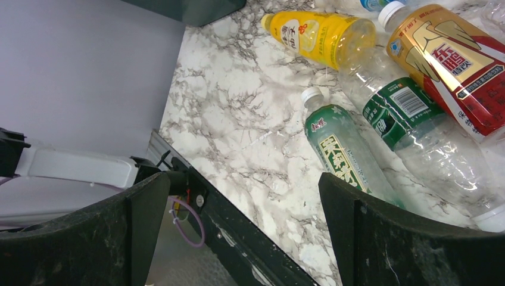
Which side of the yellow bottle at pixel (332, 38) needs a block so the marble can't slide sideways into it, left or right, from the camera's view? left
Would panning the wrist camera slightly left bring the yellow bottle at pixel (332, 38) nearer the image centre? no
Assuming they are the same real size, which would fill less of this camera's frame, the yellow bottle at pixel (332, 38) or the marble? the marble
